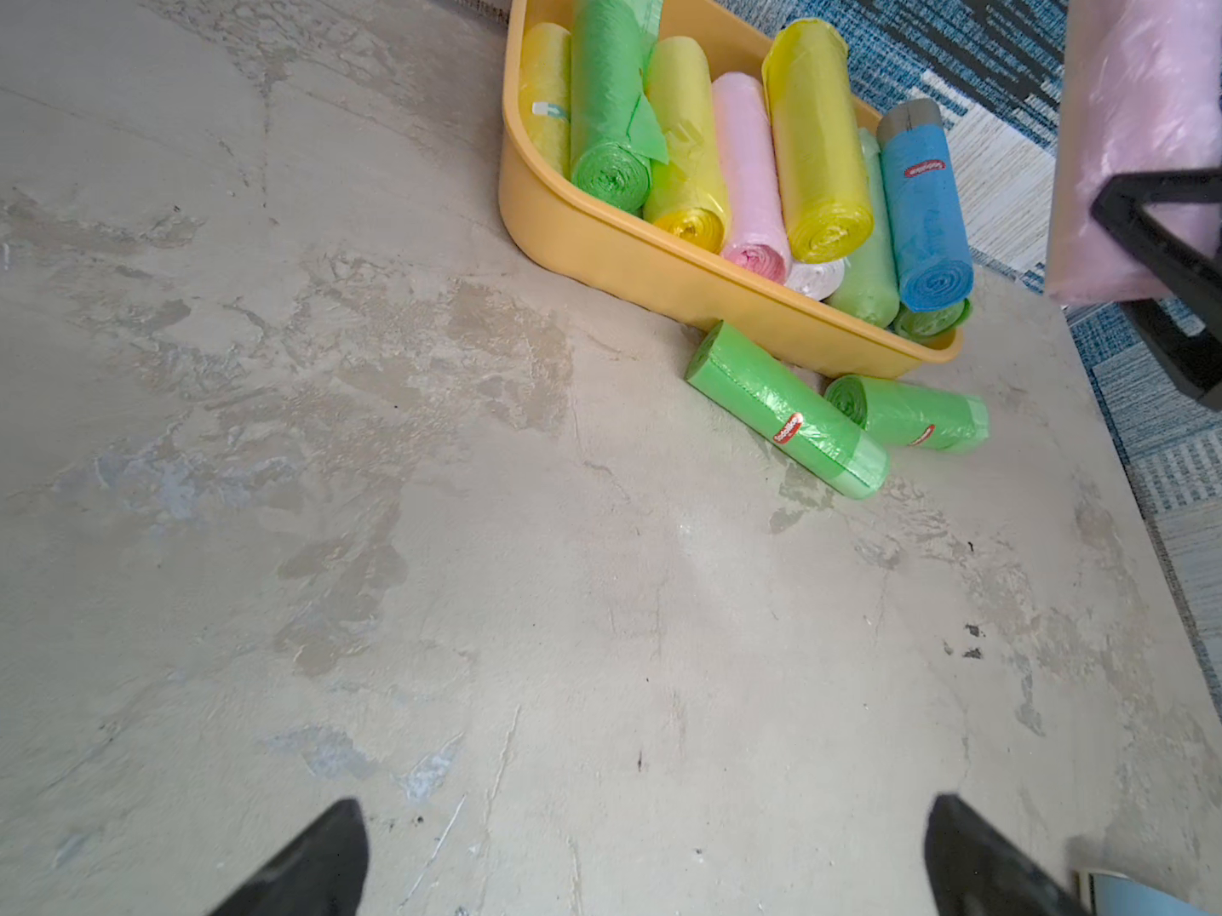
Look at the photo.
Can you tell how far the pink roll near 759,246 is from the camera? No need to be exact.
312 mm

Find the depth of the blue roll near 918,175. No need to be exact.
377 mm

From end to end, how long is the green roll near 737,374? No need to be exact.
146 mm

